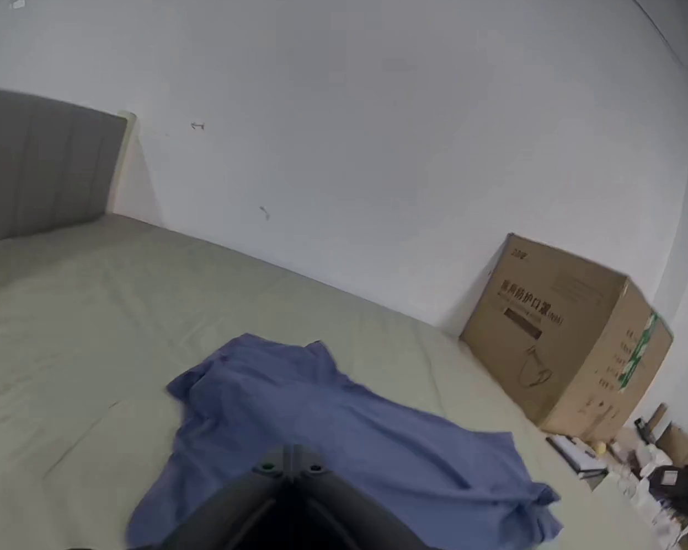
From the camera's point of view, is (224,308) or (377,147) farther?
(377,147)

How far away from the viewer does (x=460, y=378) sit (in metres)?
0.816

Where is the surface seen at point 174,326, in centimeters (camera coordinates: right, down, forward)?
(-28.9, 8.4, 47.6)

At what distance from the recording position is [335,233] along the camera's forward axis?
3.679ft

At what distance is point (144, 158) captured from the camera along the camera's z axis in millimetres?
946

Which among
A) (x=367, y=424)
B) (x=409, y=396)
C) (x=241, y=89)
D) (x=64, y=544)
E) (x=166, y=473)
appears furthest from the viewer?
(x=241, y=89)

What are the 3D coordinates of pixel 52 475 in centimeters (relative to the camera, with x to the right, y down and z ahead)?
(-25.4, 17.4, 15.1)

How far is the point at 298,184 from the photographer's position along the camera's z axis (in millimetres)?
1058

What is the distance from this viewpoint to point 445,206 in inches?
45.08

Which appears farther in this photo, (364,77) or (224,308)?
(364,77)

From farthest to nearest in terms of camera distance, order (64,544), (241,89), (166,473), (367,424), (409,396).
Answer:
(241,89), (409,396), (367,424), (166,473), (64,544)

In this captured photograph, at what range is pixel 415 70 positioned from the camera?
0.996m

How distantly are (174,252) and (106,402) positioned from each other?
2.088ft

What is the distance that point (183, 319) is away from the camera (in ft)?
1.668

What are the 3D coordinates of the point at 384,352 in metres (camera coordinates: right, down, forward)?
(0.105, 0.192, 0.763)

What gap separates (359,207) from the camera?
1108mm

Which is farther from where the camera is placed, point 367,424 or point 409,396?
point 409,396

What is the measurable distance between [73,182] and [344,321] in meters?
0.890

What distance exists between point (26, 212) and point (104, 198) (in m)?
0.374

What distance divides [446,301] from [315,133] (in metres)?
0.812

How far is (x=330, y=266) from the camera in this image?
1151 millimetres

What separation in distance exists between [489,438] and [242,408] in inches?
19.75

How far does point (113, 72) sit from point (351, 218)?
1097 millimetres
